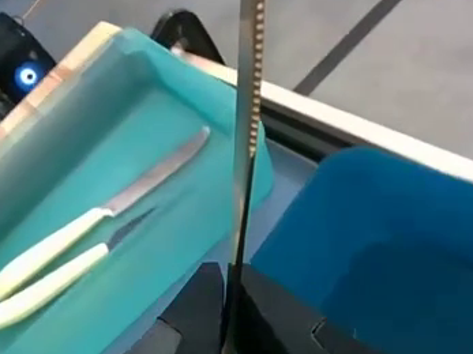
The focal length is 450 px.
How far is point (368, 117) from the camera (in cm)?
133.5
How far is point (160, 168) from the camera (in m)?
0.343
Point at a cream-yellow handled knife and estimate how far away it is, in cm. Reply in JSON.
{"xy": [22, 268], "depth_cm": 34.2}
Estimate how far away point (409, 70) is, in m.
1.353
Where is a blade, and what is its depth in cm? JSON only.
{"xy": [176, 159], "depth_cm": 33.8}
